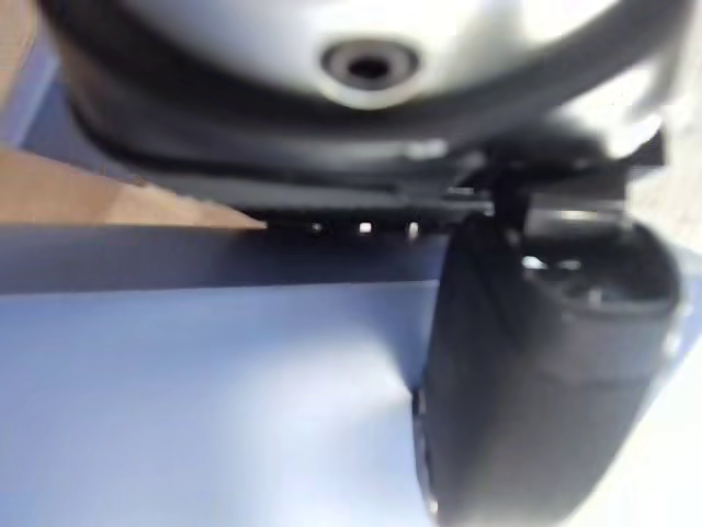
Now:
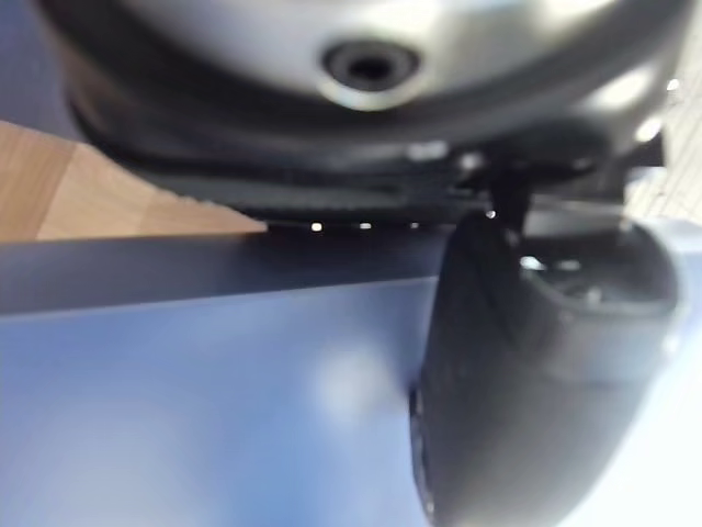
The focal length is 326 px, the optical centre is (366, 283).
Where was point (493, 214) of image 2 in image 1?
on the gripper
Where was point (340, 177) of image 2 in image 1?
on the gripper
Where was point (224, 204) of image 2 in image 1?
on the gripper
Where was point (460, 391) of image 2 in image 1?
on the gripper
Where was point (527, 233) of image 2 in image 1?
on the gripper
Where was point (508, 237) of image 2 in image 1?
on the gripper
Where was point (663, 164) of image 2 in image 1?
on the gripper
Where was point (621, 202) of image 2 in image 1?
on the gripper
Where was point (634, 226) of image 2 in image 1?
on the gripper
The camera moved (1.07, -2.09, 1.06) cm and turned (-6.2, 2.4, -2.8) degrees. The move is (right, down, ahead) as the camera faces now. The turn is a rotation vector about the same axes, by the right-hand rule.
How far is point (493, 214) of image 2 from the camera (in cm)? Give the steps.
Match in image 1: it moves with the camera, so can't triangulate
Depth ~ 5.3 cm
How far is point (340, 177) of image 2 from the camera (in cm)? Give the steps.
Match in image 1: it moves with the camera, so can't triangulate
Depth ~ 5.4 cm
